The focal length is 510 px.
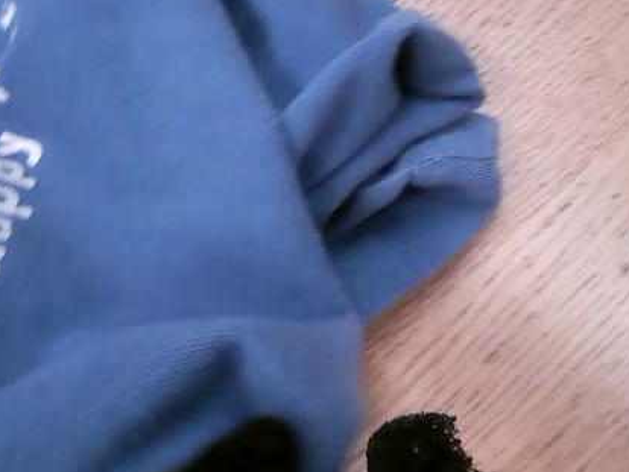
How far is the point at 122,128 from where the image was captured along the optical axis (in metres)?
0.123

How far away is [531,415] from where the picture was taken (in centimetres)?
12.2

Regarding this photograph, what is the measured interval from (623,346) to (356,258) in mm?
67

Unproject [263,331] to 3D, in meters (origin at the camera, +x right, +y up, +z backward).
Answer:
(-0.010, -0.019, -0.104)

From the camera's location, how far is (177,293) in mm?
113

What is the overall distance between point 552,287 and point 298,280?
64 mm

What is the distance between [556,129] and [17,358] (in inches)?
5.61

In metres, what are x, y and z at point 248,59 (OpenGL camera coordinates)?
(-0.016, 0.043, -0.128)

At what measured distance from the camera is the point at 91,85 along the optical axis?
0.126 metres

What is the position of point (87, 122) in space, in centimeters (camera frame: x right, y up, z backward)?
(-5.3, 2.7, -12.5)

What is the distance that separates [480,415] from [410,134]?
2.79 inches

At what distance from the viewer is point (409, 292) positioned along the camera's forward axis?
0.133 m

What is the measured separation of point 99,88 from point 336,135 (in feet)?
0.189

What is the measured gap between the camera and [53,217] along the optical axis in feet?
0.405

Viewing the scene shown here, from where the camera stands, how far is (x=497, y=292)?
0.418 feet

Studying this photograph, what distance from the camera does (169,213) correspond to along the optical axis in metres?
0.116

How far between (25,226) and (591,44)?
0.147 metres

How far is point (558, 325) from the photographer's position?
12.3 centimetres
